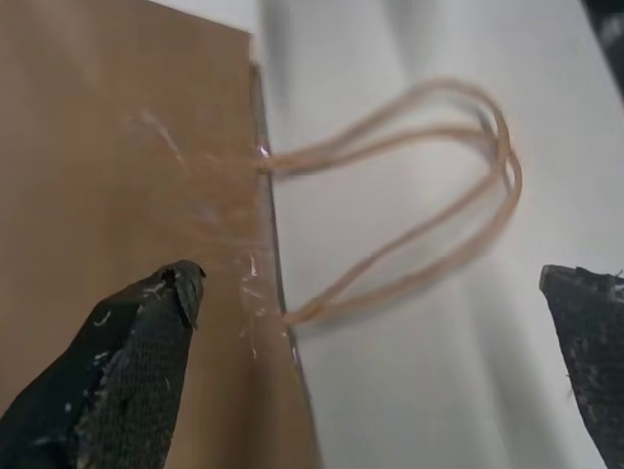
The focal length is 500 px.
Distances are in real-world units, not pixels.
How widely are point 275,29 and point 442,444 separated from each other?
202 millimetres

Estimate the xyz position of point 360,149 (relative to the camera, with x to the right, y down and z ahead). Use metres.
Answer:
(0.020, -0.035, 0.206)

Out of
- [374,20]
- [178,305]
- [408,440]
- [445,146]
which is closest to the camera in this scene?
[178,305]

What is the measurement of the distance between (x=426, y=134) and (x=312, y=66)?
0.226 feet

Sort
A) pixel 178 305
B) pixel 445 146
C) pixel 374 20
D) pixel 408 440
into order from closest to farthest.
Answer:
pixel 178 305, pixel 408 440, pixel 445 146, pixel 374 20

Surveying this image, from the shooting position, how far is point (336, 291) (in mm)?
184

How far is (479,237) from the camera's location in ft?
0.576

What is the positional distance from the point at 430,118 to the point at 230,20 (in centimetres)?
12.8

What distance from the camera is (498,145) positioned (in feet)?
0.612

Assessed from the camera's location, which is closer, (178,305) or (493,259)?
(178,305)

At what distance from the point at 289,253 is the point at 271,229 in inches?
0.50

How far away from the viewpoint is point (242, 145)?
0.701 ft

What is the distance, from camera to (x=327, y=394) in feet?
0.559

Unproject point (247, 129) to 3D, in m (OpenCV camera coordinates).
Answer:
(-0.028, -0.046, 0.219)

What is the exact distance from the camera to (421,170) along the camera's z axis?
0.193 metres

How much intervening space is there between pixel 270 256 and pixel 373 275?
0.041 meters

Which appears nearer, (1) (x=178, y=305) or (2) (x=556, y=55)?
(1) (x=178, y=305)

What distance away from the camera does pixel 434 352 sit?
166mm

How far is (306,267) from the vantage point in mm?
192

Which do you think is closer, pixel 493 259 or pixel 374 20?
pixel 493 259

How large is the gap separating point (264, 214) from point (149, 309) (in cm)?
12.6

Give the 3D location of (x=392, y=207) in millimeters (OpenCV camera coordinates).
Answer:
(30, -10, 191)

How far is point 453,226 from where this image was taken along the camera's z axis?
0.180m
